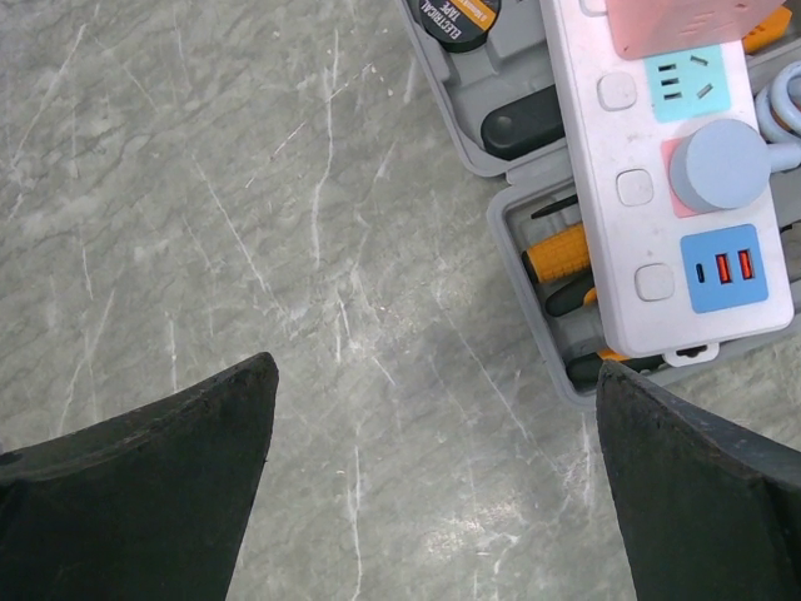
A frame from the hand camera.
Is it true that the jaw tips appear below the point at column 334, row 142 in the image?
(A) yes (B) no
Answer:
(A) yes
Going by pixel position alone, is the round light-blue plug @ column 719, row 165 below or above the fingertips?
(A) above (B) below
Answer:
(A) above
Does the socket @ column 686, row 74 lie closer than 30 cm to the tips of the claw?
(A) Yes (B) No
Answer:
(A) Yes
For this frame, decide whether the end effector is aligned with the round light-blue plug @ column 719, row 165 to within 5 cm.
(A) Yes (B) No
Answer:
(B) No
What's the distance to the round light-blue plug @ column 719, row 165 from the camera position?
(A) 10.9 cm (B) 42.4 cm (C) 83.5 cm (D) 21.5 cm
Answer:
(D) 21.5 cm
